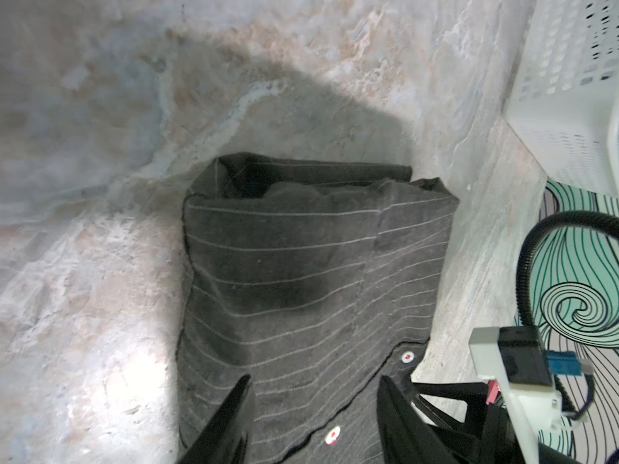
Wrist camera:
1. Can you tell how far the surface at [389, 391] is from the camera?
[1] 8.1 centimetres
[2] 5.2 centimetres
1
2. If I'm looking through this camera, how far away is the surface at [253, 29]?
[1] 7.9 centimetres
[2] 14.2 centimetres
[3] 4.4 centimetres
2
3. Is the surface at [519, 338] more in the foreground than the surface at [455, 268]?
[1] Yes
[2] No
1
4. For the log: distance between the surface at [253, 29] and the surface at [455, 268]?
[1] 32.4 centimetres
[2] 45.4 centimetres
1
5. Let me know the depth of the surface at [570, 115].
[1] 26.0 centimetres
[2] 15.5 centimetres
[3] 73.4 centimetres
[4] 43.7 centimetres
1
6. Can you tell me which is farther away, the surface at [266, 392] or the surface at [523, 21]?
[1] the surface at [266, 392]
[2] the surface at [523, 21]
2
